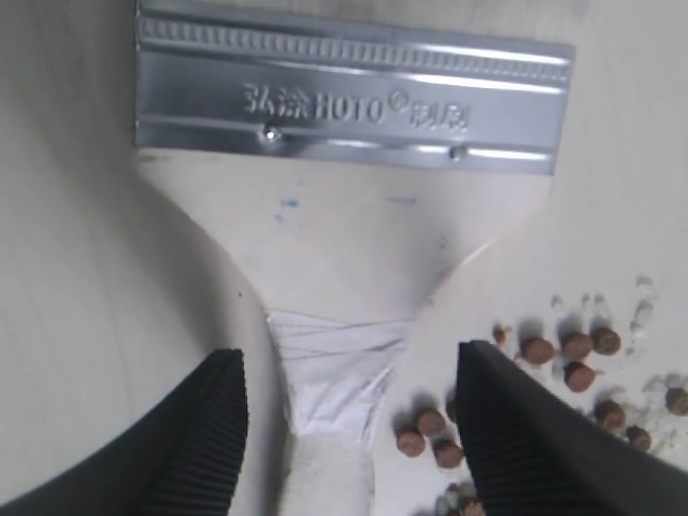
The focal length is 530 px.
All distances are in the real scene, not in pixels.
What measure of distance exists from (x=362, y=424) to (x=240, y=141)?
7.8 centimetres

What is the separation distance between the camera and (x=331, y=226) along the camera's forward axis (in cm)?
12.6

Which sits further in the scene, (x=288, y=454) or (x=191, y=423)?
(x=288, y=454)

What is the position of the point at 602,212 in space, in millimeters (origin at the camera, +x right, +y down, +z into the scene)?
(67, -6, 137)

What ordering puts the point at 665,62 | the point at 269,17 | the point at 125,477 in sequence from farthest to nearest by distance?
the point at 665,62, the point at 269,17, the point at 125,477

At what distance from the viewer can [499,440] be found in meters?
0.088

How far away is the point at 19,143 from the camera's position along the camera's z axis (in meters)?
0.114

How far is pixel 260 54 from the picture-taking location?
0.112 m

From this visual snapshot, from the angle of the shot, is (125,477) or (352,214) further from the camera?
(352,214)

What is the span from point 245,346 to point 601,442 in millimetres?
81

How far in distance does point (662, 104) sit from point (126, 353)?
145 mm

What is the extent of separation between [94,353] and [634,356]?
141mm

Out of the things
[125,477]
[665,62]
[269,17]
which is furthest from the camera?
[665,62]

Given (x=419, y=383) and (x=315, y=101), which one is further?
(x=419, y=383)

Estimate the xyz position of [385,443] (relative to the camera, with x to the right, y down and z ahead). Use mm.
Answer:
(12, 55, 142)

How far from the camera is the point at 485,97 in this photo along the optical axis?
122 millimetres

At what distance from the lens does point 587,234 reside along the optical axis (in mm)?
138

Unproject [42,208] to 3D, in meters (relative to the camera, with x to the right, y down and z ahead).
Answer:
(-0.066, -0.006, 0.117)

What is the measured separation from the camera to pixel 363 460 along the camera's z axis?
140 millimetres

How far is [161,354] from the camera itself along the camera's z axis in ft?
0.420

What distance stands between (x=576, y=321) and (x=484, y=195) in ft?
0.147

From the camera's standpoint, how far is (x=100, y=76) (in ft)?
0.372

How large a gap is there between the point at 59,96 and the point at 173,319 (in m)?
0.055
